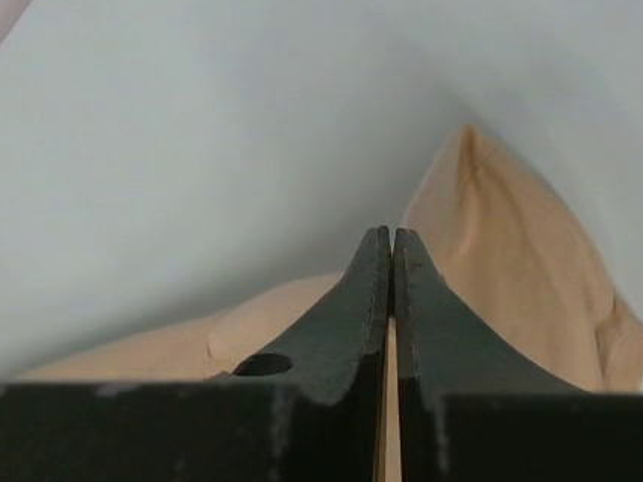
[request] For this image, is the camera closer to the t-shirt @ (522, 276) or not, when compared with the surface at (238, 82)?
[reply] Yes
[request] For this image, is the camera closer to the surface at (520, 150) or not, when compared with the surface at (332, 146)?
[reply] Yes
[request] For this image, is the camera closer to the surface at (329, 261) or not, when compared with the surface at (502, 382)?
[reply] No
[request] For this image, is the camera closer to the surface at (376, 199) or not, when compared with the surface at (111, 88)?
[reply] Yes
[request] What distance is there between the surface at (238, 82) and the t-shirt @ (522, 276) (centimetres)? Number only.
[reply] 25.5
